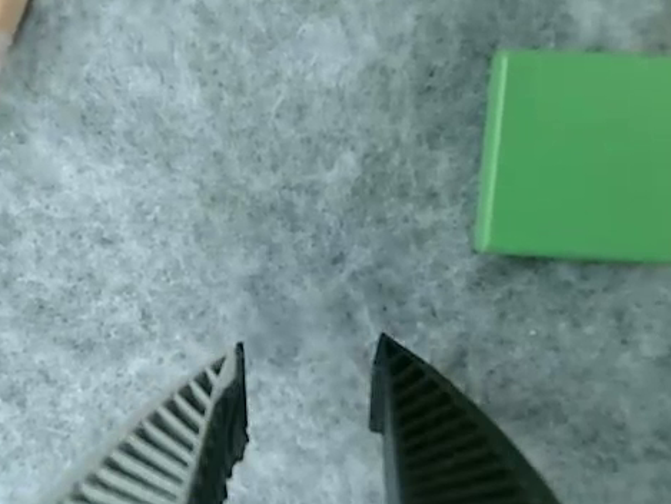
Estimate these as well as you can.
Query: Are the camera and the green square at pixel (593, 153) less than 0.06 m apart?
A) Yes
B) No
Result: B
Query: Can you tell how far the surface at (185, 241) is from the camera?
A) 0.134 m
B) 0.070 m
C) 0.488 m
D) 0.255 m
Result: A
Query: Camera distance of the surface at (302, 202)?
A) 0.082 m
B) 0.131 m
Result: B
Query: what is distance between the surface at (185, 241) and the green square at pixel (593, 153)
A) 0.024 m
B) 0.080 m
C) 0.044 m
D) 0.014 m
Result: B
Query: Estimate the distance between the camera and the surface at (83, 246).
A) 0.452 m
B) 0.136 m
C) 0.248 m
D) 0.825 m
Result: B
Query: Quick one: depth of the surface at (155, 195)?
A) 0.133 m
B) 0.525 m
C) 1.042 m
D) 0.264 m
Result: A
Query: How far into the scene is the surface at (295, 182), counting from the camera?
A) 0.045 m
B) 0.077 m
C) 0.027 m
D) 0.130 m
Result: D
